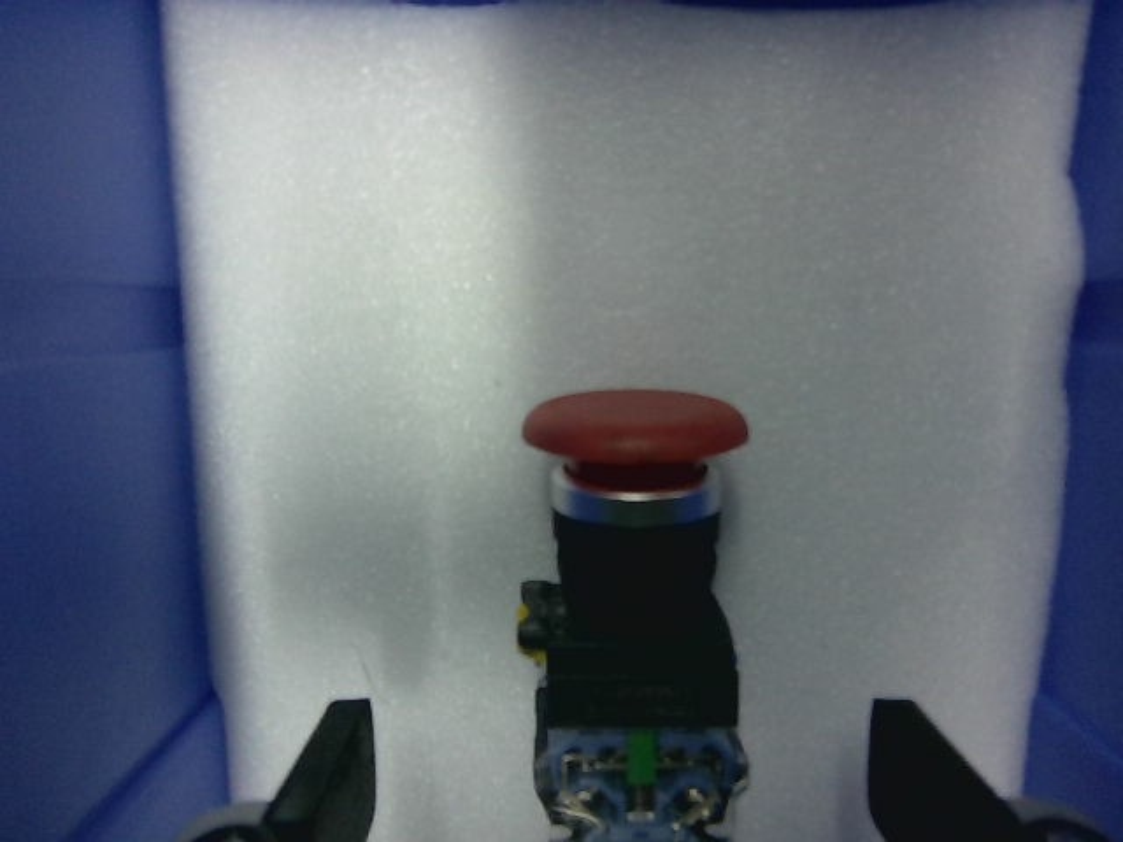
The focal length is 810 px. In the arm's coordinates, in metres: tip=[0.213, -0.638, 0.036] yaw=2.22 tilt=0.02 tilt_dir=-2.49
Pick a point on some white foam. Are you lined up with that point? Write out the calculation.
White foam: pixel (458, 214)
Spot straight below the gripper: (629, 715)
Gap right in the image ≈ -0.031 m
Gap up in the image ≈ 0.099 m
Image right, in the arm's axes = (cos(yaw), sin(yaw)) = (cos(2.22), sin(2.22)) = (-0.605, 0.797)
Image up, in the arm's axes = (-sin(yaw), cos(yaw)) = (-0.797, -0.605)
Move = gap right × image right + gap up × image up = -0.031 × (-0.605, 0.797) + 0.099 × (-0.797, -0.605) = (-0.060, -0.085) m
New position = tip + move = (0.213, -0.638) + (-0.060, -0.085) = (0.153, -0.723) m
Distance to move = √((-0.060)² + (-0.085)²) = 0.104 m
Lined up (within 0.02 m)? 0.104 ≥ 0.02, so no
